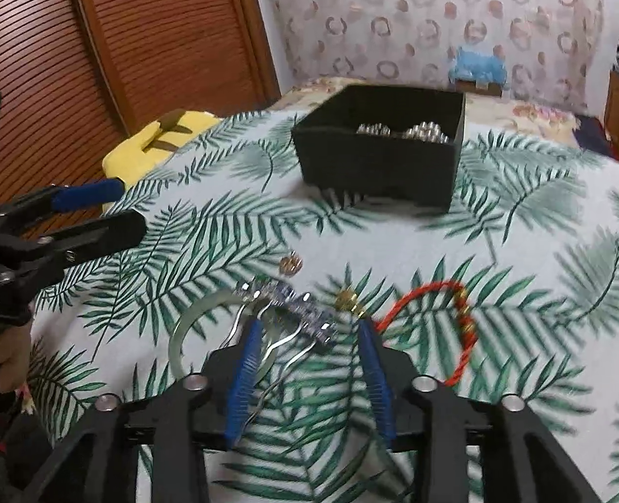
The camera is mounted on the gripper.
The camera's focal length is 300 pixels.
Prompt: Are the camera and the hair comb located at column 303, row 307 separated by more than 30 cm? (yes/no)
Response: No

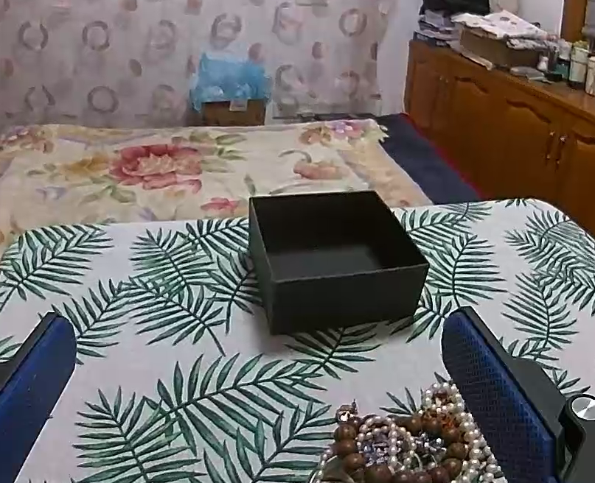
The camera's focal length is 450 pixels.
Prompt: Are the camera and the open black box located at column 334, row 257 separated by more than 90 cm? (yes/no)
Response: No

